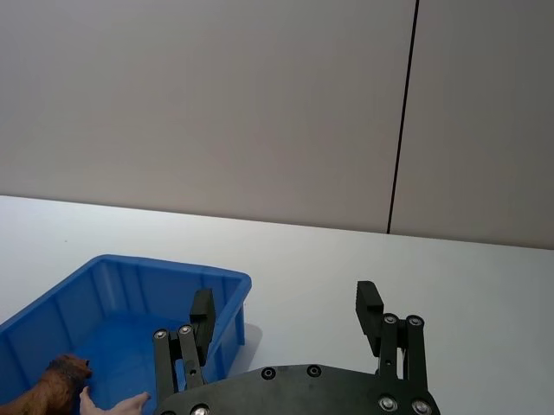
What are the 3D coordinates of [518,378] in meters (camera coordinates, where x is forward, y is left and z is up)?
(0.311, -0.224, -0.157)

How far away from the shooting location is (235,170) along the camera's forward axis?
587 mm

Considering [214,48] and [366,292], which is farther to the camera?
[214,48]

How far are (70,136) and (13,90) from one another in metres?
0.127

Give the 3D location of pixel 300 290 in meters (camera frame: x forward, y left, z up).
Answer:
(0.432, -0.032, -0.105)

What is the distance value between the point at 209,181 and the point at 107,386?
369 mm

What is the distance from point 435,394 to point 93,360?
0.321 m

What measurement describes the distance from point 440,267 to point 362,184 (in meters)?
0.167

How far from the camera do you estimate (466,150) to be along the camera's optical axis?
1.575ft

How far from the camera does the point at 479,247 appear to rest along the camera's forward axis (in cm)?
50.6

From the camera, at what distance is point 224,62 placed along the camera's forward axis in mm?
516

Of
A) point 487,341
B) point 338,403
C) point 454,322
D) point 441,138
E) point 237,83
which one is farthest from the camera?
point 237,83

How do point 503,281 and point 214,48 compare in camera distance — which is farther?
point 214,48

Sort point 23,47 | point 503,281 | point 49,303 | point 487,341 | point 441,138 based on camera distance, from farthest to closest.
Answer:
point 23,47
point 441,138
point 503,281
point 487,341
point 49,303

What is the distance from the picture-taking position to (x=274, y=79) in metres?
0.511

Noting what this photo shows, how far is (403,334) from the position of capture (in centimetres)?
13.9

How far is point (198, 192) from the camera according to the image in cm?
62.1

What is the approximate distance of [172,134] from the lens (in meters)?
0.584

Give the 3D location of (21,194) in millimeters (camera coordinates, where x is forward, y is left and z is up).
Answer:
(724, 546, 28)

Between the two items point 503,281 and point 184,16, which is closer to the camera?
point 503,281

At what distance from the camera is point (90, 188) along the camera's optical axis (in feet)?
2.210

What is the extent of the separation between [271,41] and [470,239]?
0.428 m

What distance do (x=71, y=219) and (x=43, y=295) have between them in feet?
1.144
